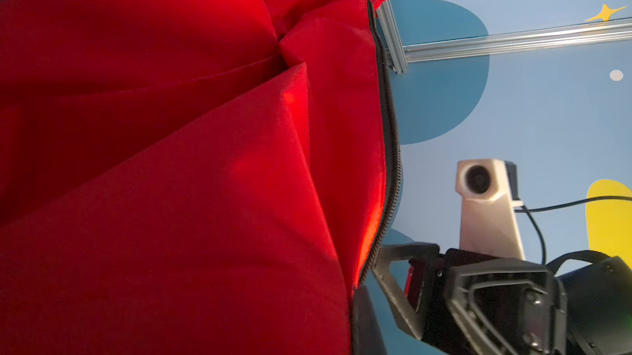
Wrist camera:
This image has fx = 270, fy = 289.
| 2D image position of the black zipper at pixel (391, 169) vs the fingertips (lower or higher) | Higher |
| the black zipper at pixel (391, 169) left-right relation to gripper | Right |
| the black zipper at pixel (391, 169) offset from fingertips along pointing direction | 1.7 in |
